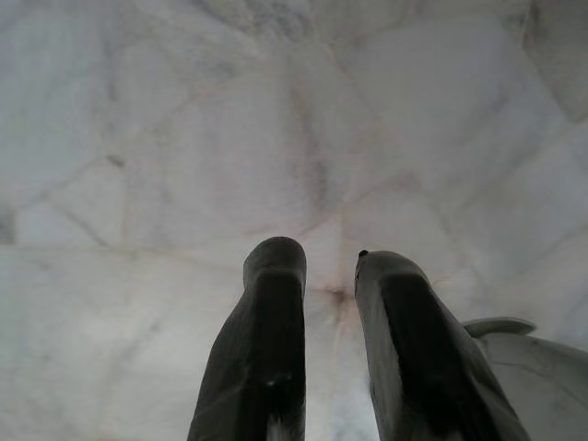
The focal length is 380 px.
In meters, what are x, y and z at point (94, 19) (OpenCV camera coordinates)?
(-0.429, -0.432, 0.789)

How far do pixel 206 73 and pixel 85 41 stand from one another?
1.042 feet

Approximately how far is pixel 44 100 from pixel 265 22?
0.490 metres

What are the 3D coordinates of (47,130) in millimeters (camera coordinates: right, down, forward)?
(-498, -182, 743)

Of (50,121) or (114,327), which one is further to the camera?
(50,121)

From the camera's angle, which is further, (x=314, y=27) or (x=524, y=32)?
(x=524, y=32)

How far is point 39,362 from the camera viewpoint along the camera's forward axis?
0.650 m

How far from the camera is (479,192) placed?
0.659 m

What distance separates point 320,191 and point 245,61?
28.0 cm

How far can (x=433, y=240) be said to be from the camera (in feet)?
2.118

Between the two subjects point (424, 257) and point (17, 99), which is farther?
point (17, 99)

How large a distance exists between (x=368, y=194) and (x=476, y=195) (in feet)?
0.646

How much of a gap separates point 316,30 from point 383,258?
70.9 cm

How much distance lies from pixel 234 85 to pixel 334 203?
0.285 metres

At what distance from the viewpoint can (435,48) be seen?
0.770 m

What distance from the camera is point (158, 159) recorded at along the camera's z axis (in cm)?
67.5

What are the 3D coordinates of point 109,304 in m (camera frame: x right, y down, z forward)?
(-0.327, 0.149, 0.653)

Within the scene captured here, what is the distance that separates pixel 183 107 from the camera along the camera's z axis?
683 mm

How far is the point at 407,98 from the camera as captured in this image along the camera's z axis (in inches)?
27.75

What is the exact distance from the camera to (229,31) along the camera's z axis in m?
0.690

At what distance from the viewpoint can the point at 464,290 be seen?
63.7 cm
